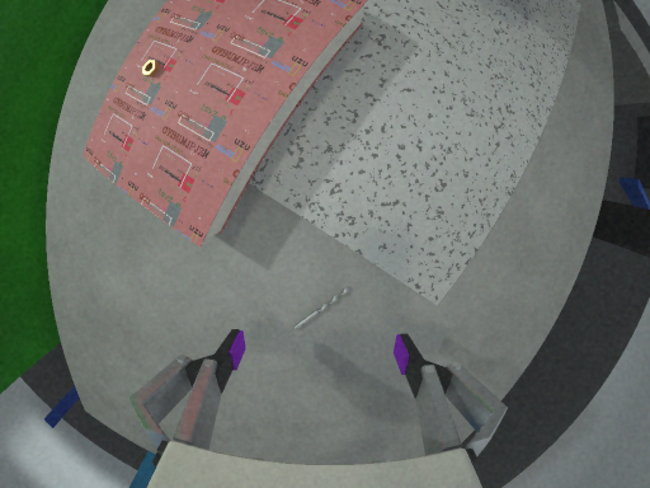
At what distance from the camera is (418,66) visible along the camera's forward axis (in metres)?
0.14

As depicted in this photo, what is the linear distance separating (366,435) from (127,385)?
0.947ft

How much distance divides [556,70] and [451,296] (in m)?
0.25

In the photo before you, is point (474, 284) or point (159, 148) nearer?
point (159, 148)

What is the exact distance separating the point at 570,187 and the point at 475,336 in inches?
6.79

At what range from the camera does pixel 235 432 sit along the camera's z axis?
0.23 metres

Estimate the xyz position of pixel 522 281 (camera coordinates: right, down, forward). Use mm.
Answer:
(179, 34, 183)

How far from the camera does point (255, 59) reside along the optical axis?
0.11 m

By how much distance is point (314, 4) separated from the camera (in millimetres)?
101

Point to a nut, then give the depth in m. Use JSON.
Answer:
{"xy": [149, 66], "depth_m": 0.105}

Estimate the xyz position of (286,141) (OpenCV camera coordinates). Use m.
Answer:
(-0.025, -0.065, 0.154)

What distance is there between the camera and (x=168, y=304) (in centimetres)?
18.3

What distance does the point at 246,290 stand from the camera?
0.18 meters

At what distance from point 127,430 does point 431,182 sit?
519 mm

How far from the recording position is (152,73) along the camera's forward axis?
0.11 m

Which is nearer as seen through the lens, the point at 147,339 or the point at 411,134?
the point at 411,134

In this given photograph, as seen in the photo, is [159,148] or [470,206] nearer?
[159,148]

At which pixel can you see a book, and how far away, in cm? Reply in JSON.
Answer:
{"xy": [212, 101], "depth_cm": 11.6}

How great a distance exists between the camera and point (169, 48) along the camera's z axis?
105mm
